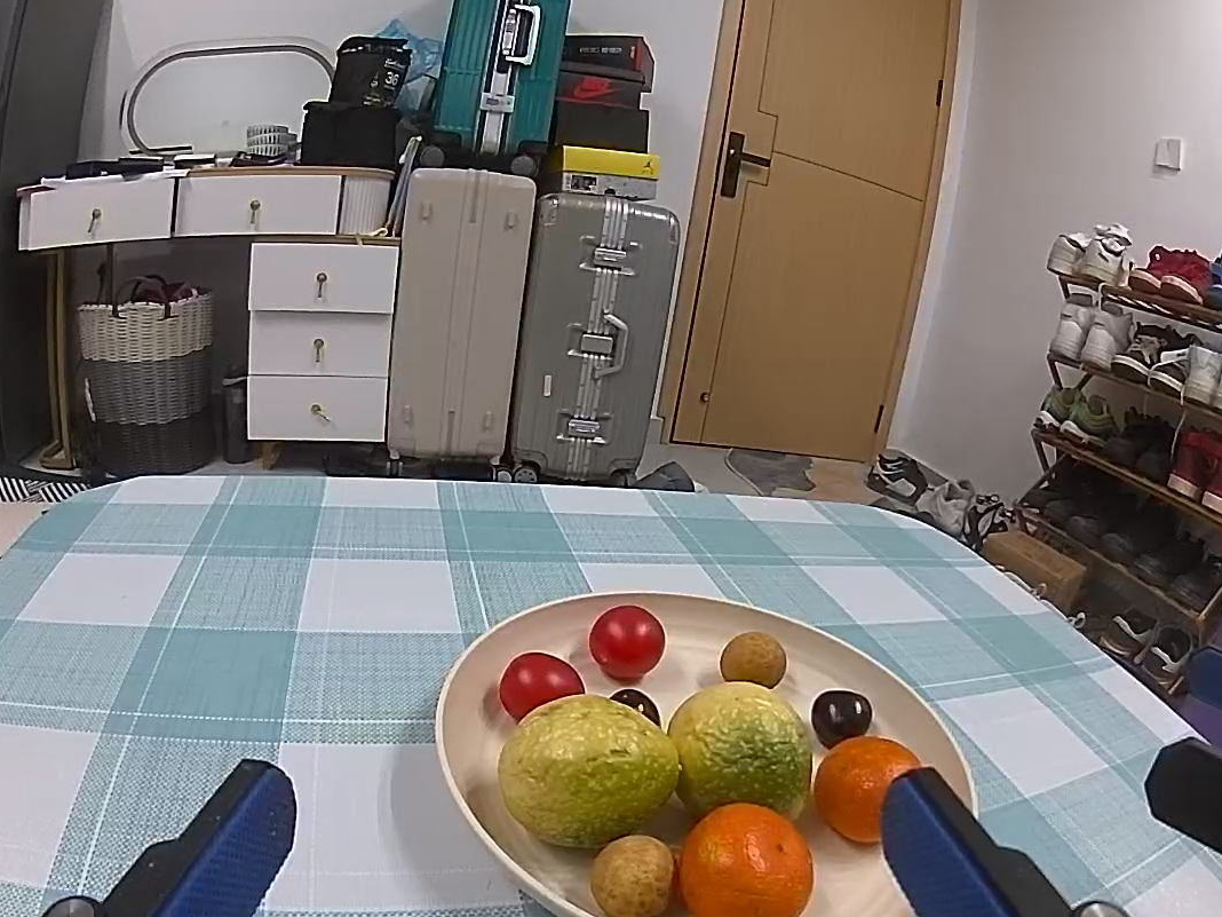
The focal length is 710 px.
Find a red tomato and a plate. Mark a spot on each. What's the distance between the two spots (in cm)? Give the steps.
Red tomato: at (627, 638), depth ≈ 32.6 cm
Plate: at (856, 912), depth ≈ 21.7 cm
Difference in the image plane ≈ 12.0 cm
Depth difference = 32.6 - 21.7 = 10.9 cm
Total distance = √(difference in the image plane² + depth difference²) = √(12.0² + 10.9²) = 16.2 cm
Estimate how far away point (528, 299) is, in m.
1.684
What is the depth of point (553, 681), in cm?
28.3
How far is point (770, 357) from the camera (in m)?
2.460
